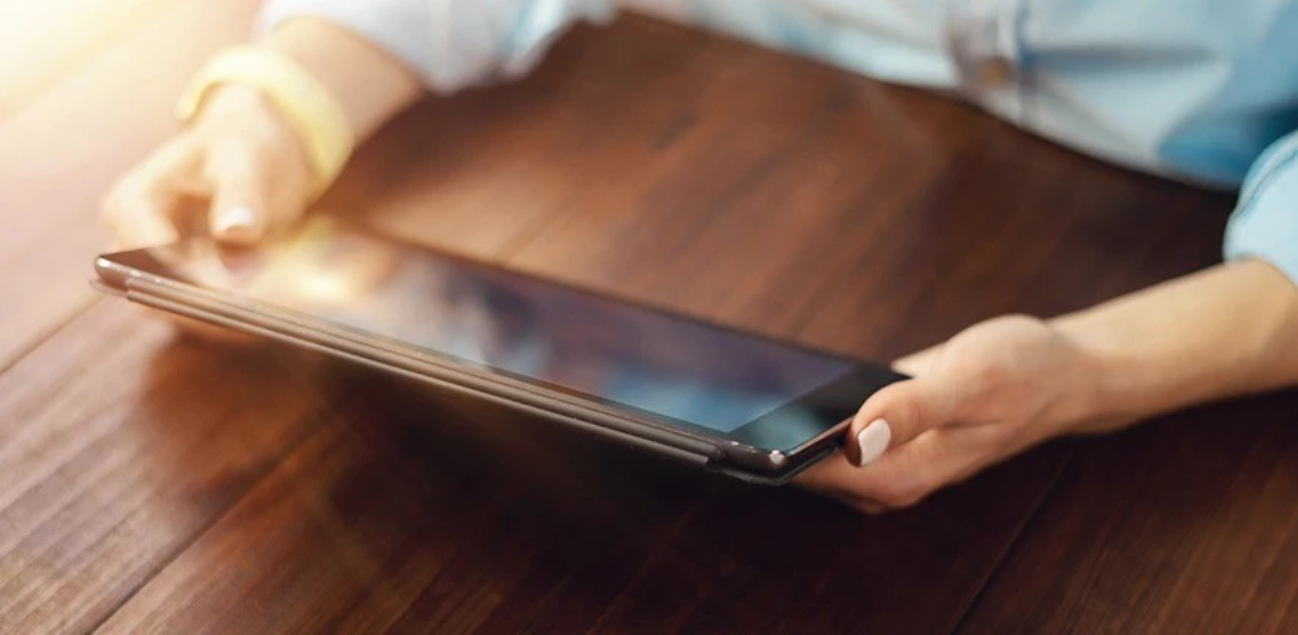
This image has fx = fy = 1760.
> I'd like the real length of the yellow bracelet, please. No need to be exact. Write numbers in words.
Sixty-five millimetres.
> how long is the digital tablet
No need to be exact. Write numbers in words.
Two hundred thirty-seven millimetres.
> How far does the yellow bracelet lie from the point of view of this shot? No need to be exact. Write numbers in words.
Six hundred eighty millimetres.
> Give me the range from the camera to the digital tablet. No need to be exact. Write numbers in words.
Five hundred fifty-one millimetres.
